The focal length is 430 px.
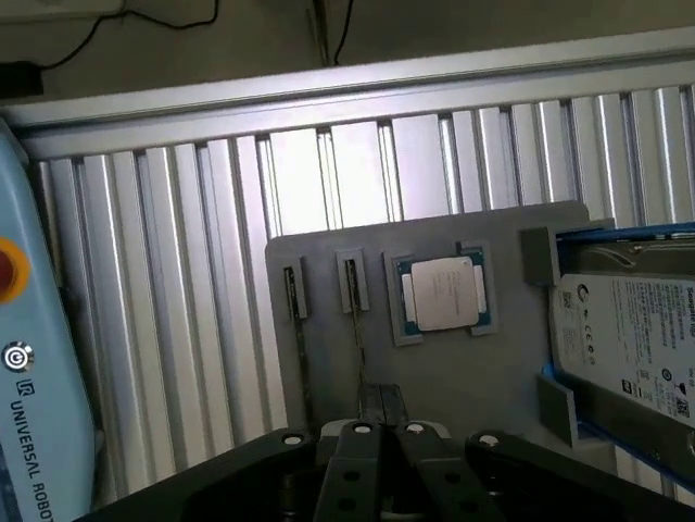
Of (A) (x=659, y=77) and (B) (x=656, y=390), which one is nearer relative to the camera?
(B) (x=656, y=390)

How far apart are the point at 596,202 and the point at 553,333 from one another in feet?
0.30

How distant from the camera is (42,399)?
238 millimetres

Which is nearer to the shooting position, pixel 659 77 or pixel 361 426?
pixel 361 426

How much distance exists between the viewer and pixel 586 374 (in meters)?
0.23

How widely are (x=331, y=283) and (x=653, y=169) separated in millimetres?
227

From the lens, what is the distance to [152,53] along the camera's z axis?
1.13 metres

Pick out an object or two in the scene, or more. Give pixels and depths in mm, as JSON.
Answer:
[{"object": "holder", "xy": [468, 381], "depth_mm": 271}, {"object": "tabletop", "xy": [196, 326], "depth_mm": 279}]

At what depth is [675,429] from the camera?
0.573 feet

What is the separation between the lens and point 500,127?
0.28 metres

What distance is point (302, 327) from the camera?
0.27m

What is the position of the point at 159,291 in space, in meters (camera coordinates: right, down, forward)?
(-0.124, 0.017, 0.281)

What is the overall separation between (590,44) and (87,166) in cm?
33.8

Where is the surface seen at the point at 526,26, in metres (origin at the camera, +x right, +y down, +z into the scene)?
(0.465, -0.620, 1.095)

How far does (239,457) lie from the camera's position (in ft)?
0.30

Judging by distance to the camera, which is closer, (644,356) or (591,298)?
(644,356)

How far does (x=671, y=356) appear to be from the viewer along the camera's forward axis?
0.562 feet

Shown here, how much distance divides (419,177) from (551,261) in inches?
3.77
